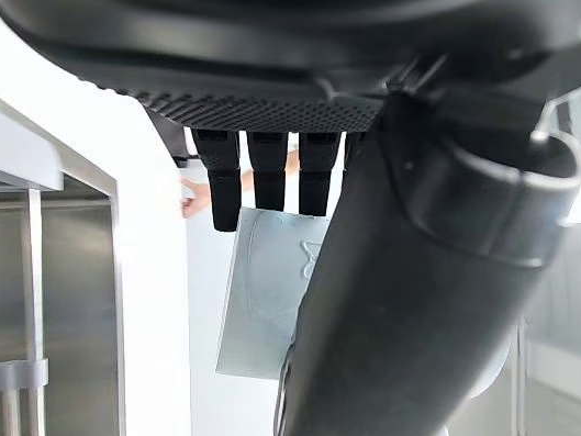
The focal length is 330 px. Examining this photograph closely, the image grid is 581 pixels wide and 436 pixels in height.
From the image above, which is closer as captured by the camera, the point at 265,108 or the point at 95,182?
the point at 265,108

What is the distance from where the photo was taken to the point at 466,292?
5.2cm

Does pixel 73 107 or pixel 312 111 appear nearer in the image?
pixel 312 111

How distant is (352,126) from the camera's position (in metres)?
0.082

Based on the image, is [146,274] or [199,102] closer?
[199,102]

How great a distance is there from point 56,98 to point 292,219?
0.225m

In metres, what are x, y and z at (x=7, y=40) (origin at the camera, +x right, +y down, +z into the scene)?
(-0.162, -0.102, 0.190)

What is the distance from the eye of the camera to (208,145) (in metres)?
0.123

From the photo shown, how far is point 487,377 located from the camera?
61mm

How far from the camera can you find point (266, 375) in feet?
0.394

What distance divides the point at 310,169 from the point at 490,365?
98mm

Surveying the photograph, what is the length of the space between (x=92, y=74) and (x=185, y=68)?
0.053 feet

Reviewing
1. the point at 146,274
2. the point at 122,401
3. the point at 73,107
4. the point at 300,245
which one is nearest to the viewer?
the point at 300,245

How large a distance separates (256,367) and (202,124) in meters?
0.086

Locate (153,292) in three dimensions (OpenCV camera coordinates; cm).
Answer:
(-23.4, 12.8, 55.9)

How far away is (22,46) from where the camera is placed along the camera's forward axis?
0.679ft

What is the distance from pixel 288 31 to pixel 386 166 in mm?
24

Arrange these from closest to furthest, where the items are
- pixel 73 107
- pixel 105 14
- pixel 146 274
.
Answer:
pixel 105 14
pixel 73 107
pixel 146 274

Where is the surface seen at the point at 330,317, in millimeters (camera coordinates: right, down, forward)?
(8, 19, 61)

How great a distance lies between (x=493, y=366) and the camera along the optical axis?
0.198ft

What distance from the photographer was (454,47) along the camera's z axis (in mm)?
45

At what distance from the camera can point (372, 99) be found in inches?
2.44

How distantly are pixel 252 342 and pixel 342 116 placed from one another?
8.5cm
